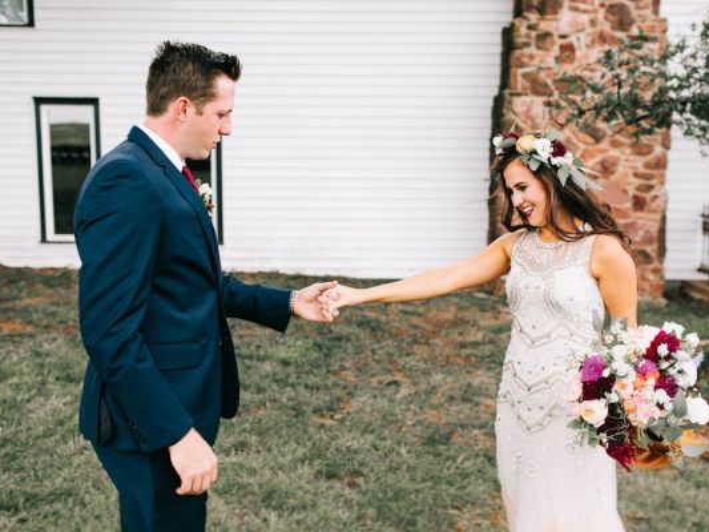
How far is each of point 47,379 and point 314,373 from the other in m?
2.33

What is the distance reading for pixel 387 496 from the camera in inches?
195

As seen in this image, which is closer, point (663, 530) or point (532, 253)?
point (532, 253)

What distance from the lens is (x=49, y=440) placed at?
18.4 feet

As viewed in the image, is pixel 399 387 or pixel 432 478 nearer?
pixel 432 478

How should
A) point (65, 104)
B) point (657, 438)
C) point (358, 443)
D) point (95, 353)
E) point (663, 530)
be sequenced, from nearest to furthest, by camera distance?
point (95, 353) < point (657, 438) < point (663, 530) < point (358, 443) < point (65, 104)

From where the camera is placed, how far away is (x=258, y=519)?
15.2ft

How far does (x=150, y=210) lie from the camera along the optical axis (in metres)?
2.60

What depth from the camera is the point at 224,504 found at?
4.81 meters

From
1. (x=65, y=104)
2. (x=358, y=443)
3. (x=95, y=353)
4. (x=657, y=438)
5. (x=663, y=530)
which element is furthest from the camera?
(x=65, y=104)

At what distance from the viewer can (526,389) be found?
3.63 meters

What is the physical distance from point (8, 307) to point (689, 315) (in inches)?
338

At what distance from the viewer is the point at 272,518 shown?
4.61 m

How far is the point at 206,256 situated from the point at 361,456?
302cm

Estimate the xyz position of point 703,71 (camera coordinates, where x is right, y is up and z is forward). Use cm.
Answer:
(339, 189, 772)

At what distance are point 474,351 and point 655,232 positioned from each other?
426 cm

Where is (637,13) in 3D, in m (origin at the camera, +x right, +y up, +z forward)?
(3.81, 3.39, 10.70)

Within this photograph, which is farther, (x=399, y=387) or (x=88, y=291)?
(x=399, y=387)

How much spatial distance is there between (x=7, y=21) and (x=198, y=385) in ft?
35.5

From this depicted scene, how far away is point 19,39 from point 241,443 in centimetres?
857

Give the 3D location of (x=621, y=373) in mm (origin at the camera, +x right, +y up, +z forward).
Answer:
(1041, -417, 3101)

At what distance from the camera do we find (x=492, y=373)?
763cm

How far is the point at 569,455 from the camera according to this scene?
352cm
